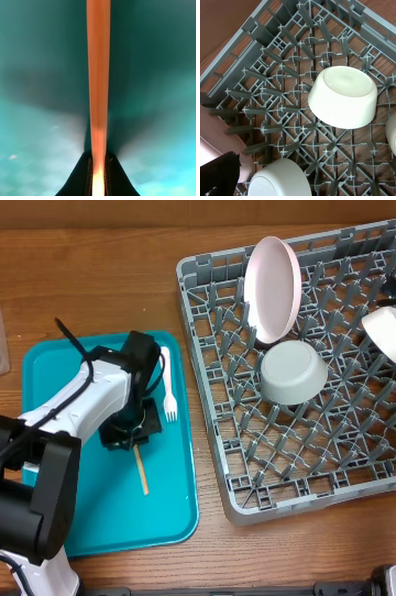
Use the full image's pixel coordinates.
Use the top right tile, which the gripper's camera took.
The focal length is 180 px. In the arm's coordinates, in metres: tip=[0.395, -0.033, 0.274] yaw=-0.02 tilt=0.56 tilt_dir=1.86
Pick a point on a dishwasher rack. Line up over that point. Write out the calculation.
Dishwasher rack: pixel (285, 54)
Going straight down, the gripper lands at: (347, 128)
Error right in the picture ≈ -0.144 m
Error up in the picture ≈ 0.166 m
Picture right, in the arm's axes = (cos(yaw), sin(yaw)) = (cos(-0.02), sin(-0.02)) = (1.000, -0.020)
Picture up, in the arm's axes = (-sin(yaw), cos(yaw)) = (0.020, 1.000)
Move = error right × picture right + error up × picture up = -0.144 × (1.000, -0.020) + 0.166 × (0.020, 1.000) = (-0.141, 0.169) m
Target = tip + move = (0.395, -0.033) + (-0.141, 0.169) = (0.254, 0.136) m
Length of the move = √((-0.141)² + 0.169²) = 0.220 m
Already lined up (within 0.02 m)? 0.220 ≥ 0.02, so no
